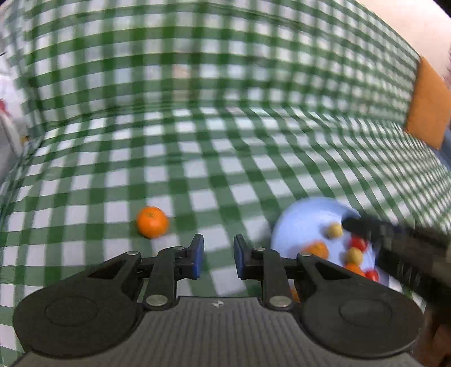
To grasp the loose orange at (152, 221), what opening width is needed?
Answer: approx. 0.041 metres
How far from the loose orange at (152, 221) is the light blue plate at (298, 225)?
Answer: approx. 0.194 metres
Of the loose orange at (152, 221) and the light blue plate at (298, 225), which is a longer way from the camera?
Answer: the light blue plate
